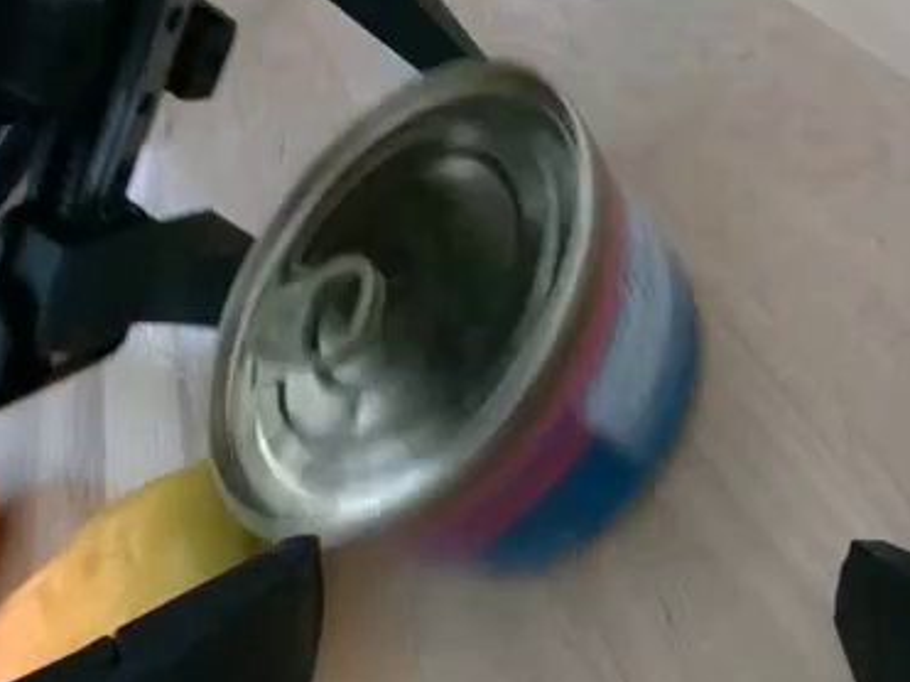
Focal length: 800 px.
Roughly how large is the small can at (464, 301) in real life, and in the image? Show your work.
Real size ≈ 8.2 cm
Edges: (433, 551), (494, 62)
Apparent size = √((494 - 433)² + (551 - 62)²) = 493 px
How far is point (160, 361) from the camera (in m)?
0.247
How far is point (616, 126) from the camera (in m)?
0.164
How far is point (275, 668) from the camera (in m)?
0.088
